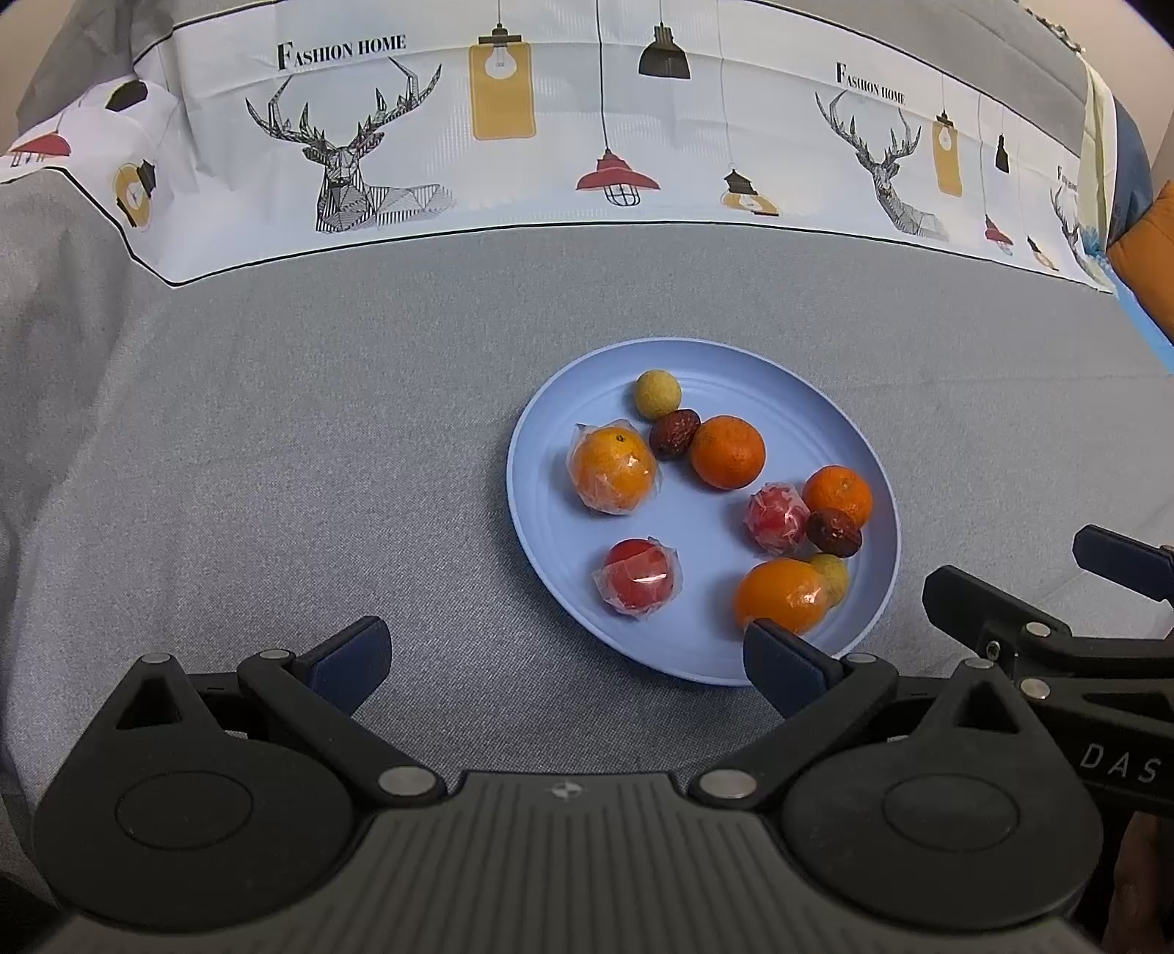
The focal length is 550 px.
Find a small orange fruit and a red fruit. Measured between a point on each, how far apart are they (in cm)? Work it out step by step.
Small orange fruit: pixel (727, 452), depth ≈ 26.0 cm
Red fruit: pixel (776, 511), depth ≈ 24.1 cm
Offset across the image ≈ 3.4 cm
Depth offset = 26.0 - 24.1 = 1.9 cm
Straight-line distance = sqrt(offset across the image^2 + depth offset^2) = sqrt(3.4^2 + 1.9^2) = 3.9 cm
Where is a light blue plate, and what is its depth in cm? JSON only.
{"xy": [690, 641], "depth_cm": 22.6}
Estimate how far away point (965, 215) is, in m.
0.570
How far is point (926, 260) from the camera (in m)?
0.491
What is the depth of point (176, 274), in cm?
35.1
